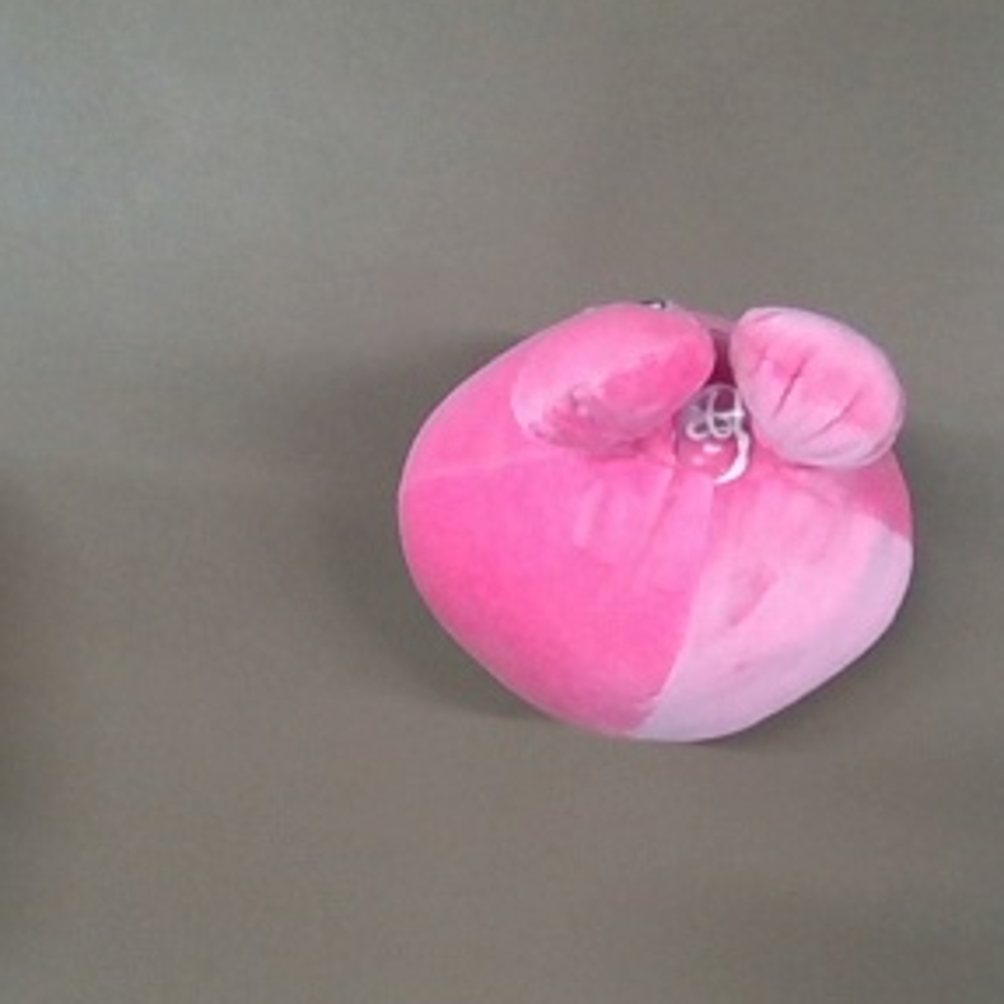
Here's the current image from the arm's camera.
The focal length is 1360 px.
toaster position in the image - not in frame
